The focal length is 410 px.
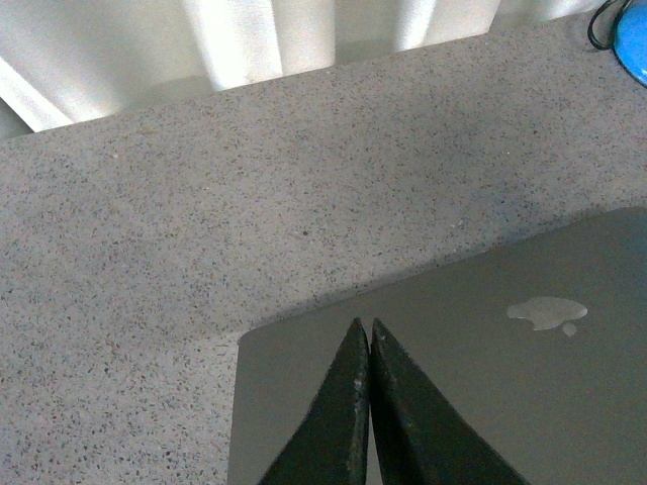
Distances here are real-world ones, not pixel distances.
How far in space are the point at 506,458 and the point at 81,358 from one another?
279mm

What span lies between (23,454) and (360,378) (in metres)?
0.28

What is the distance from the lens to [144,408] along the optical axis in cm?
25.8

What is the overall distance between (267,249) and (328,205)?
0.193ft

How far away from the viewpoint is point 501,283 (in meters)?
0.28

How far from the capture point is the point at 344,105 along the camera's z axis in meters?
0.36

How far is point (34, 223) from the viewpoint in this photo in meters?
0.31

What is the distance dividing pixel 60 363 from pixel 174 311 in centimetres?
8.1

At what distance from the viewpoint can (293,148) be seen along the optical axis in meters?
0.34

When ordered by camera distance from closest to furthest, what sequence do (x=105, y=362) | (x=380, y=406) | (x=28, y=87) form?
1. (x=380, y=406)
2. (x=105, y=362)
3. (x=28, y=87)

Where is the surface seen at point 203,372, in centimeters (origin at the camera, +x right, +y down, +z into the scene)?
(-8.0, 8.2, 26.7)

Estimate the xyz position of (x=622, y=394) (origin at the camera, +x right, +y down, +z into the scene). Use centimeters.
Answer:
(18.6, 9.0, 24.9)

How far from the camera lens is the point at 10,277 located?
0.29 meters

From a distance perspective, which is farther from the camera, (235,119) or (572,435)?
(235,119)

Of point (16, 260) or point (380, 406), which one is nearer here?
point (380, 406)

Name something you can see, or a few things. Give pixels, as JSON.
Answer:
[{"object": "black cable", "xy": [592, 38]}]

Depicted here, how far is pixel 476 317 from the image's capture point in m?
0.27

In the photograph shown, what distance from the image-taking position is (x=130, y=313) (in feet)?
0.93
